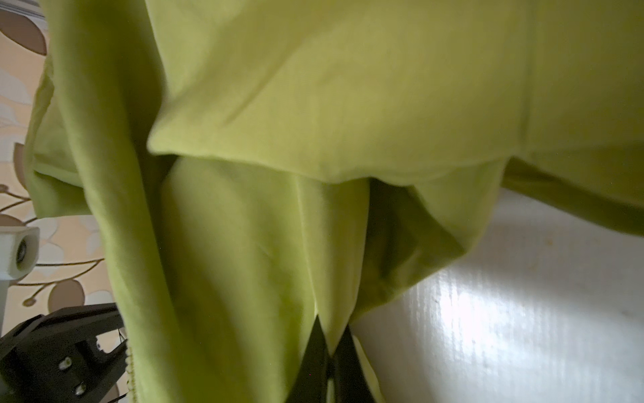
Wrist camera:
pixel [593, 214] distance from viewpoint	7.8 centimetres
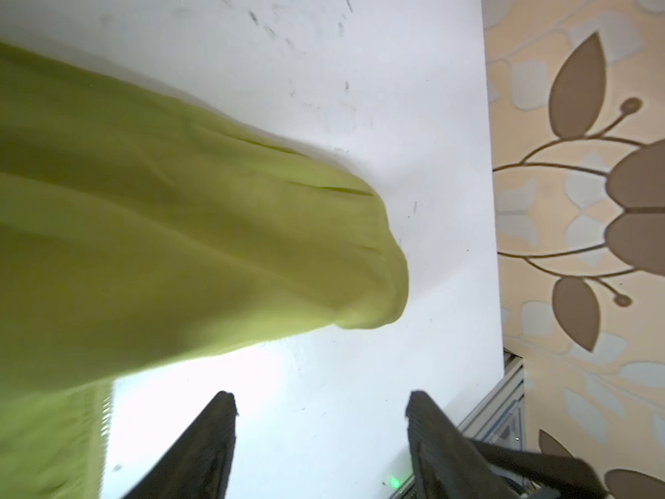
pixel [227, 46] distance from viewpoint	19.9 centimetres
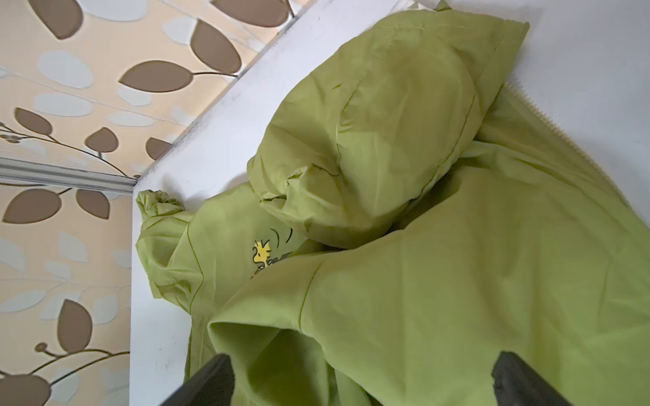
pixel [571, 87] distance from viewpoint	18.8 centimetres
